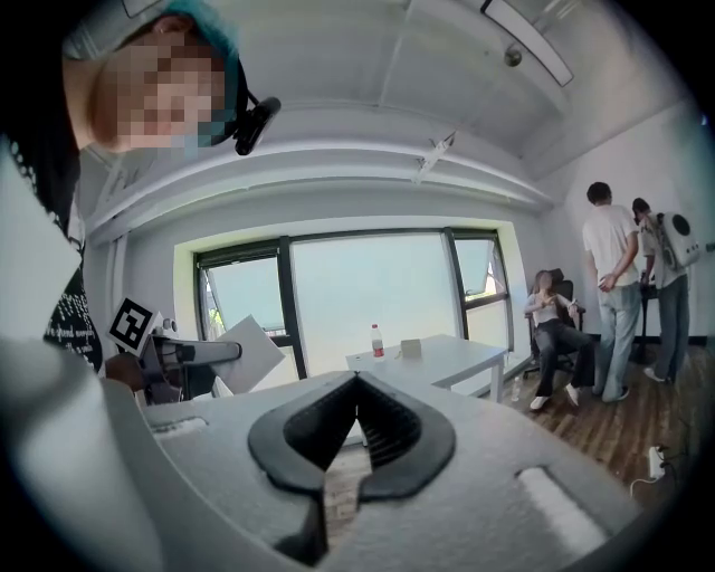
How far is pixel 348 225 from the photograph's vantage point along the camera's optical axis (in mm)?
1354

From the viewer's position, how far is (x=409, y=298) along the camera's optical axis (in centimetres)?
161.9

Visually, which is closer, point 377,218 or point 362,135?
point 362,135

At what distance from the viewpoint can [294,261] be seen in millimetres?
1437

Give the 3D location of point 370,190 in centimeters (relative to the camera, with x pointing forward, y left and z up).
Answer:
(126.0, -9.4, 79.4)

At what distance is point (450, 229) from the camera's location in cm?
167.4

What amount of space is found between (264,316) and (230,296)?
1.221 ft

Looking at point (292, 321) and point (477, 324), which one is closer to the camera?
point (292, 321)

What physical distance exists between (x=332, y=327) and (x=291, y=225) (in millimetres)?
915

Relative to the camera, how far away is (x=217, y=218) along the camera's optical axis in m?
1.022

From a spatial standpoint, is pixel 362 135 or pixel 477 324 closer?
pixel 362 135

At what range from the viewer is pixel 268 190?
105.1 cm

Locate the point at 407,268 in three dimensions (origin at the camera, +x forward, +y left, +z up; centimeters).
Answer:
(164.2, -48.4, 19.3)

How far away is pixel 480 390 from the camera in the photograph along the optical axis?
131.5 cm

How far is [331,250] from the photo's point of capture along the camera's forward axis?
1512 millimetres

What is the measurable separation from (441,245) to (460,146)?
1.039m

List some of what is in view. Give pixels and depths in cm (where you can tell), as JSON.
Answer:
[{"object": "white table", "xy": [431, 360], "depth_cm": 82.8}, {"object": "chair", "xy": [569, 288]}, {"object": "packet", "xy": [248, 349], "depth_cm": 21.4}, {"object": "bottle", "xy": [375, 340], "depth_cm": 95.1}]

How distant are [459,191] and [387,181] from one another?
0.781m
